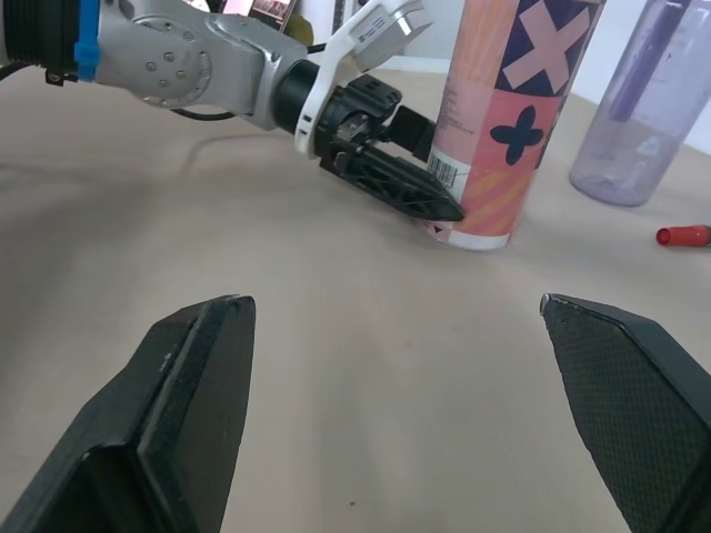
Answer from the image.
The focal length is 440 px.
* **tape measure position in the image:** Not in view.
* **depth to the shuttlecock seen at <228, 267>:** Not found.
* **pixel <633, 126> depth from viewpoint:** 13.0 in.
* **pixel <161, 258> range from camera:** 8.7 in.
